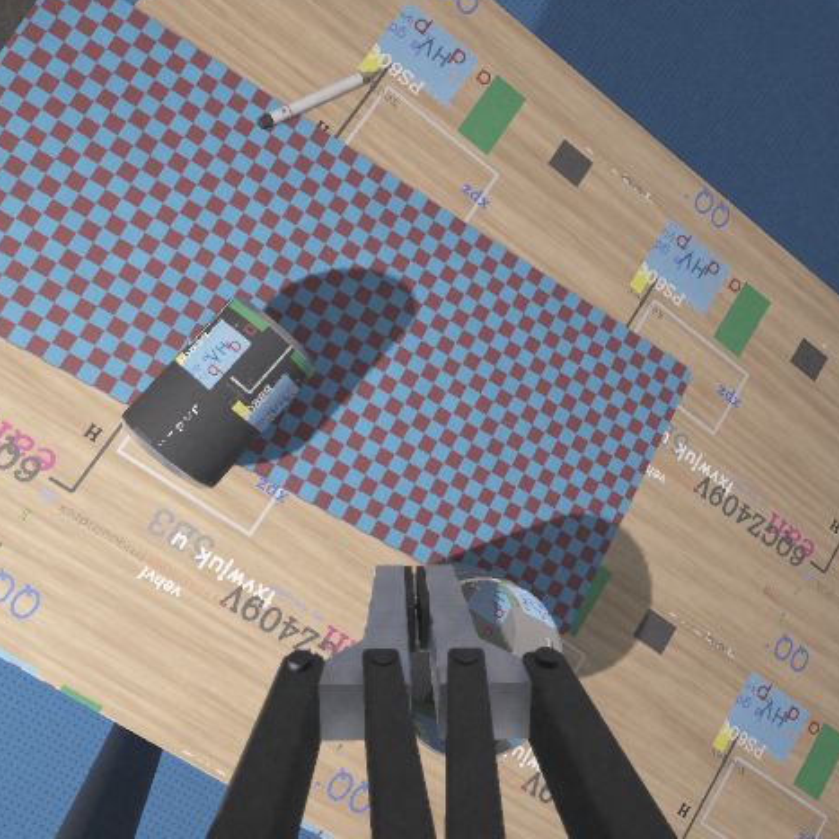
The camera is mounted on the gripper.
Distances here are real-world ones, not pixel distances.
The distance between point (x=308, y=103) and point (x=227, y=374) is 22.4 cm.
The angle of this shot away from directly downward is 14°.
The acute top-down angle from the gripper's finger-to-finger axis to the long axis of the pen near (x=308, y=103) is 29°.
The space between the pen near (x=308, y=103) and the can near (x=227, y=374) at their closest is 13.6 cm.
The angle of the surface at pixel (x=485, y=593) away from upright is 90°.
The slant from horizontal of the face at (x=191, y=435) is 10°.
